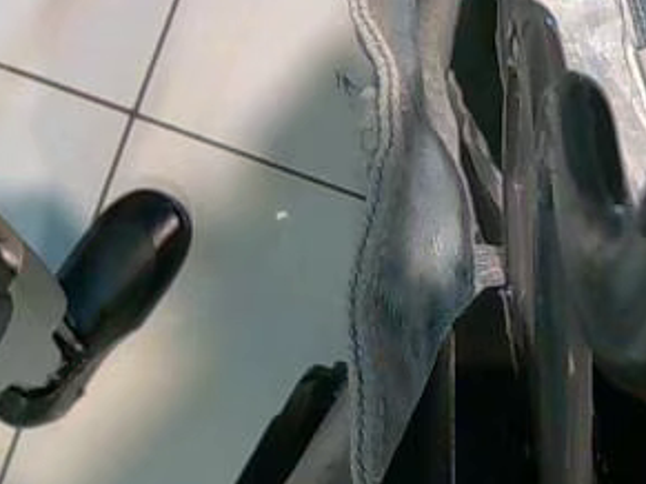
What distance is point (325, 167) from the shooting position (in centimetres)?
63.3

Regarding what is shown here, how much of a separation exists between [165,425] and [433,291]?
1.844 ft

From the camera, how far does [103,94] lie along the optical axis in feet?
2.119

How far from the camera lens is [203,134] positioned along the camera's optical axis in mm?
640

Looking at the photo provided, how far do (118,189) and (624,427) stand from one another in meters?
0.601

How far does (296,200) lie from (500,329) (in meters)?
0.552

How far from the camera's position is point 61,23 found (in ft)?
2.118

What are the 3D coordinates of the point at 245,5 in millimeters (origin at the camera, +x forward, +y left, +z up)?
(632, 54, 168)

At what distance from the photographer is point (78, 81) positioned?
0.647 metres

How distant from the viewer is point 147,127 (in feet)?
2.116

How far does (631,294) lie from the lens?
7.2cm

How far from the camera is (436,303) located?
12.3cm

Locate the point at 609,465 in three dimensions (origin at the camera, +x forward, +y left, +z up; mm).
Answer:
(72, -24, -19)

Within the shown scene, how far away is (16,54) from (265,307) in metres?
0.249

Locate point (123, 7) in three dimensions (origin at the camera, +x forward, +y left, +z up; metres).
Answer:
(0.641, 0.139, 0.166)

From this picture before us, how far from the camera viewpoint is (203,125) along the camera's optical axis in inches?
25.21
